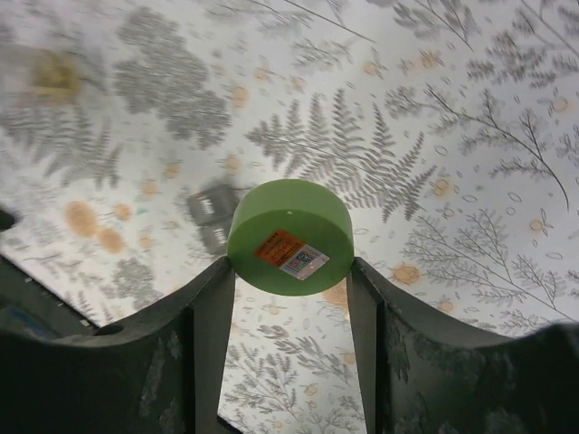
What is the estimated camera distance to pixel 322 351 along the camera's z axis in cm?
35.6

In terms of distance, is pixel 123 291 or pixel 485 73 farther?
pixel 123 291

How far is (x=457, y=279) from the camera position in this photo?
30.2 centimetres

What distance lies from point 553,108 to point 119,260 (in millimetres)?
416

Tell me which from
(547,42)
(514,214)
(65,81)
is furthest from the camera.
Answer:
(65,81)

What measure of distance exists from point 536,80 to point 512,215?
99mm

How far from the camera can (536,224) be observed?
0.274m

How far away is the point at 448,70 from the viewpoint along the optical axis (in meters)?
0.257

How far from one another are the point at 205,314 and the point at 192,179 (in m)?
0.265

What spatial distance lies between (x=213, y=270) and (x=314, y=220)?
3.8 centimetres

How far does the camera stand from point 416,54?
0.259 meters

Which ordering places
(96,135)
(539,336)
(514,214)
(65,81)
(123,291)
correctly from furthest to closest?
(123,291)
(96,135)
(65,81)
(514,214)
(539,336)

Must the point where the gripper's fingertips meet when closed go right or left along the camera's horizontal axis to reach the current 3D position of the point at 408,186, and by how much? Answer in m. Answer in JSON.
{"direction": "right", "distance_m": 0.096}

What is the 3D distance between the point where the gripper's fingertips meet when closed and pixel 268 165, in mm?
178

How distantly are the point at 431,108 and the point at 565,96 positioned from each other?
0.089 metres

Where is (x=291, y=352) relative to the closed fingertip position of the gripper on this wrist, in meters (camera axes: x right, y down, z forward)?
(0.000, 0.117, 0.216)

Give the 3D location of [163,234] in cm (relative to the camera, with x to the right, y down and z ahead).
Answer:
(-13.2, 1.4, 36.0)

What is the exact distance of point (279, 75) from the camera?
11.31 inches

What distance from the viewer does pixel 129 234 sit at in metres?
0.371

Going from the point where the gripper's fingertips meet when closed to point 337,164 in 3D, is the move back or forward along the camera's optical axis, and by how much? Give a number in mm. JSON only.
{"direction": "forward", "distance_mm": 148}

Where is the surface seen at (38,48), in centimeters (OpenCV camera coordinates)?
(-22.1, -15.0, 30.4)

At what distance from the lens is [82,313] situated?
423 millimetres

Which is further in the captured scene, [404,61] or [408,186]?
[408,186]

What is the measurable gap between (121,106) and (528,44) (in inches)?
13.18

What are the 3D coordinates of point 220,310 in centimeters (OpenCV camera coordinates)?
(-1.8, 2.3, 9.0)

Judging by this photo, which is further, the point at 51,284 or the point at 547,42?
the point at 51,284

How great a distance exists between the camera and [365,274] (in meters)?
0.118
